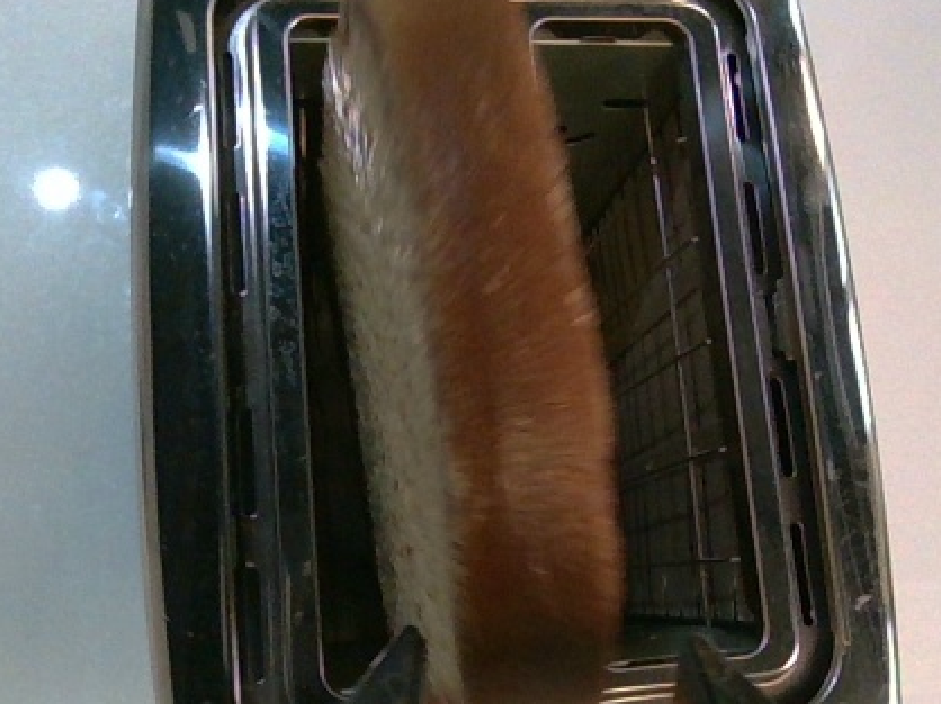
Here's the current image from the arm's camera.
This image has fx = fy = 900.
[request] Estimate the straight-line distance from the gripper tips to the bread at x=482, y=363. Round it.
[reply] Something like 4 cm.
[request] How far apart are the fingertips and the toaster at x=201, y=363? Round it.
[reply] Close to 11 cm.
